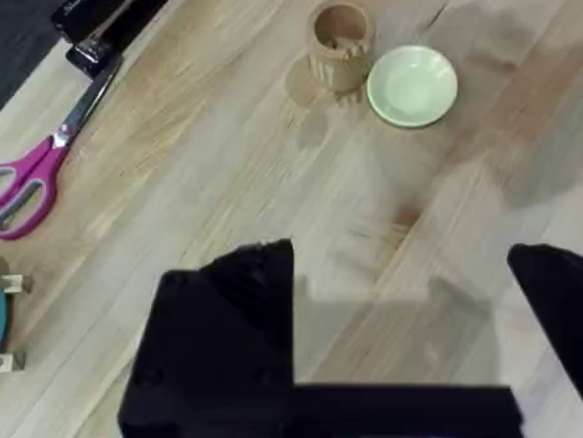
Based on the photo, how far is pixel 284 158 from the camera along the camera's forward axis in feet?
1.44

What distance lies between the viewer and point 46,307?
432mm

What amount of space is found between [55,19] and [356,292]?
359mm

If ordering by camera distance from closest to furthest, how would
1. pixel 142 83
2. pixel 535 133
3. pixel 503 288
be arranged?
1. pixel 503 288
2. pixel 535 133
3. pixel 142 83

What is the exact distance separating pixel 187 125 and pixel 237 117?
4.9cm

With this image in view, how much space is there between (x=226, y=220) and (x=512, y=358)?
0.865ft

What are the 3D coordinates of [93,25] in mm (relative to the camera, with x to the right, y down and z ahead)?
(-183, -179, 445)

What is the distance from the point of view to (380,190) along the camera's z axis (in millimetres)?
422

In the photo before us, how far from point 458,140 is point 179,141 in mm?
258

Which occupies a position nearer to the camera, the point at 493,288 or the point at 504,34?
the point at 493,288

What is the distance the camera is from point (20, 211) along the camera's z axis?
45.7 cm

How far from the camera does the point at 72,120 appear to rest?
46.5 centimetres

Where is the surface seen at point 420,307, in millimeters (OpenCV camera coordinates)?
(107, 73, 394)

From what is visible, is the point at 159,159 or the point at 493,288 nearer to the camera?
the point at 493,288

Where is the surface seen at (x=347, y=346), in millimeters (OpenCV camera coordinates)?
(46, 105, 393)

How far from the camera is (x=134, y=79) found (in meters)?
0.48

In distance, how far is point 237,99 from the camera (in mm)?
460

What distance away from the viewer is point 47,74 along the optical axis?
1.609 feet

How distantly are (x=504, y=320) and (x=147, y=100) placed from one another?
38.0cm

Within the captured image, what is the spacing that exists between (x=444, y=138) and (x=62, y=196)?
0.36 m

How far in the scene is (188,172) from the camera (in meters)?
0.45

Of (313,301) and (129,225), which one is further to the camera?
(129,225)

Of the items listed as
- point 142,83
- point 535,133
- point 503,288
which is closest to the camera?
point 503,288
